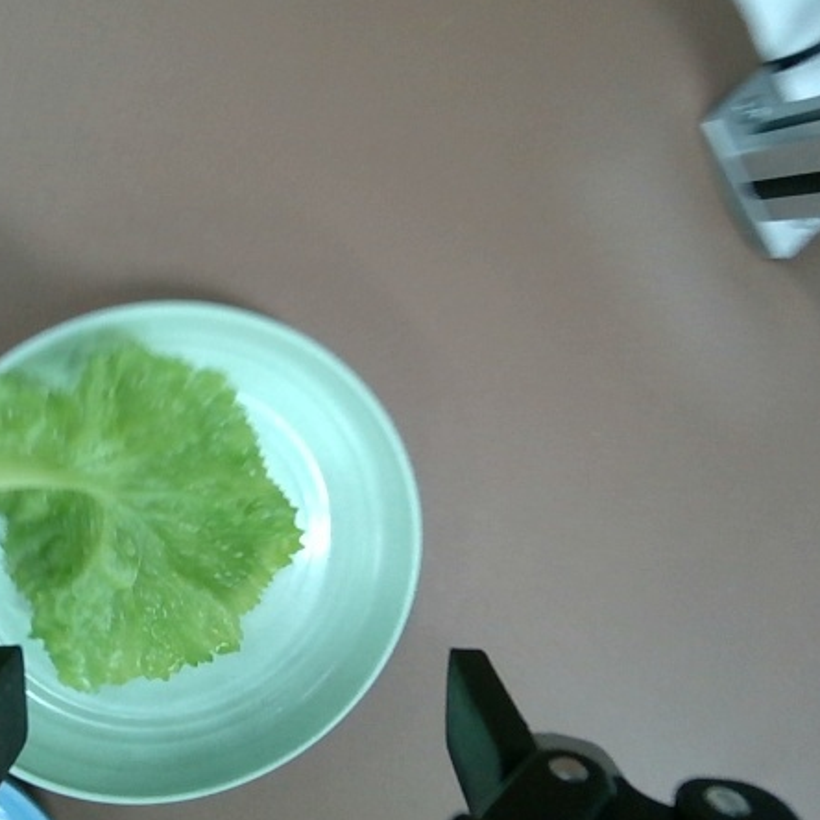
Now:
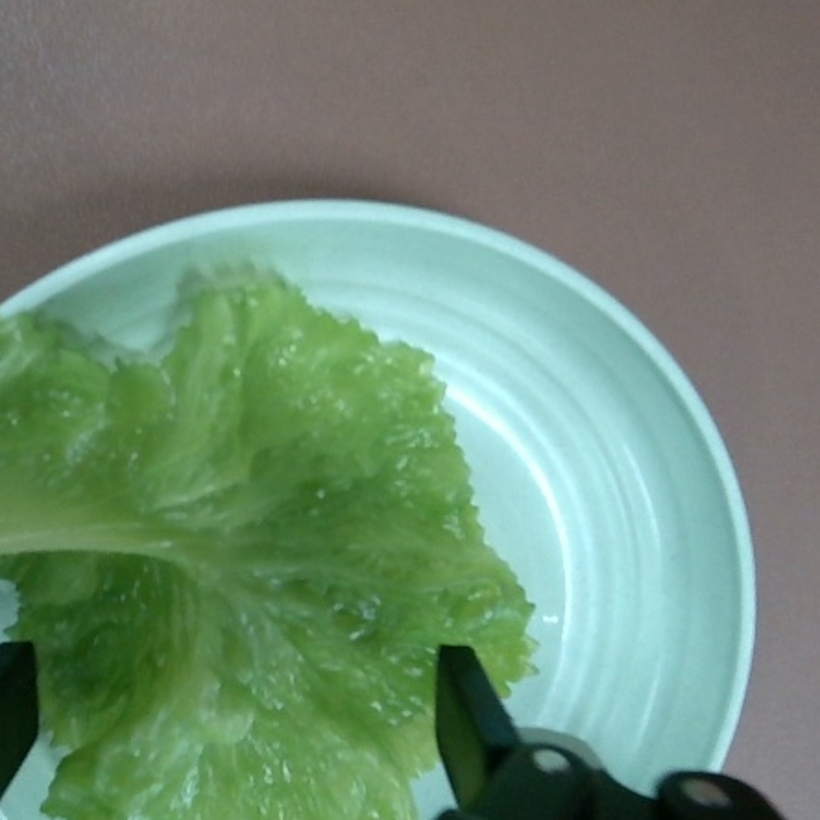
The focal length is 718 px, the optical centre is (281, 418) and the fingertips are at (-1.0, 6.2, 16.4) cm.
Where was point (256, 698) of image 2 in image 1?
[141, 566]
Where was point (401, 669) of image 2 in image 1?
[230, 553]
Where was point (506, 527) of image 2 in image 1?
[282, 467]
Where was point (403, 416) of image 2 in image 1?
[213, 410]
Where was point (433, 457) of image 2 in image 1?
[233, 431]
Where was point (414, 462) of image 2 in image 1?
[223, 434]
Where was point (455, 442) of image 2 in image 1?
[245, 422]
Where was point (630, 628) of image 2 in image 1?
[355, 518]
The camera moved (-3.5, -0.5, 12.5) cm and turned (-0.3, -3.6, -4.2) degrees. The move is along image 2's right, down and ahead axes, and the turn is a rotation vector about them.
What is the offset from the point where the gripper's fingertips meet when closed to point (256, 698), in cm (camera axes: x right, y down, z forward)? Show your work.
Match in image 1: (141, 566)
Lens distortion: small
With the camera's turn undone = (141, 566) rotated by (0.3, 3.6, 4.2) degrees = (177, 552)
Shift in y = 552 − 698 = -146 px
Pixels from centre = 552 − 418 = 134 px
Depth = (focal length × move down − pixels from centre × move ahead) / shift = (718 × (-0.5) − 134 × 12.5) / (-146) = (-359 − 1675) / (-146) = -2034 / (-146) = 13.9 cm
Right of the camera = (x − centre x) × depth / focal length = (256 − 281) × 13.9 / 718 = -0.5 cm
Down from the camera = (y − centre y) × depth / focal length = (698 − 418) × 13.9 / 718 = 5.4 cm
From the fingertips = (right, down, depth) − fingertips = (-0.5, 5.4, 13.9) − (-1.0, 6.2, 16.4) = (0.5, -0.8, -2.5) cm
Would closing now pinch that exact spot? yes
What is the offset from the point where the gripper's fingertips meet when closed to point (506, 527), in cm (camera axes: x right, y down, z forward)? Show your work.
Match in image 1: (282, 467)
Lens distortion: small
With the camera's turn undone = (282, 467) rotated by (0.3, 3.6, 4.2) degrees = (324, 465)
Shift in x = 324 − 506 = -182 px
Pixels from centre = 324 − 281 = 43 px
Depth = (focal length × move right − pixels from centre × move ahead) / shift = (718 × (-3.5) − 43 × 12.5) / (-182) = (-2513 − 537.5) / (-182) = -3050.5 / (-182) = 16.8 cm
Right of the camera = (x − centre x) × depth / focal length = (506 − 281) × 16.8 / 718 = 5.3 cm
Down from the camera = (y − centre y) × depth / focal length = (527 − 418) × 16.8 / 718 = 2.6 cm
From the fingertips = (right, down, depth) − fingertips = (5.3, 2.6, 16.8) − (-1.0, 6.2, 16.4) = (6.3, -3.6, 0.4) cm
Would closing now pinch that exact spot? no
